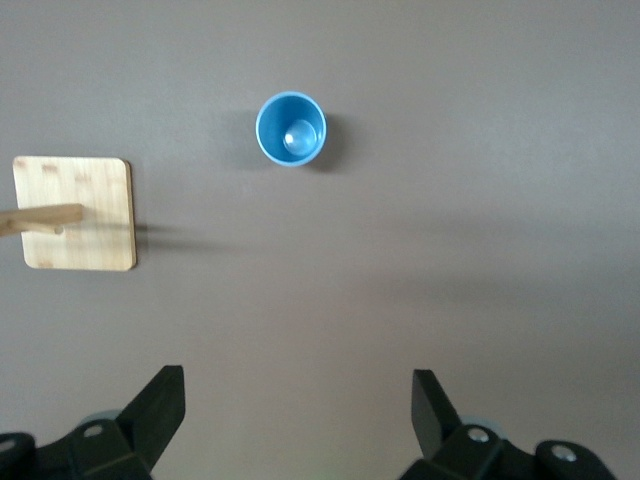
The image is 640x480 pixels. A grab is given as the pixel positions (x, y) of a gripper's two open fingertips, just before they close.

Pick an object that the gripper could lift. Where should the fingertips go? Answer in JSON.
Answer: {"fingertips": [[266, 159], [320, 103]]}

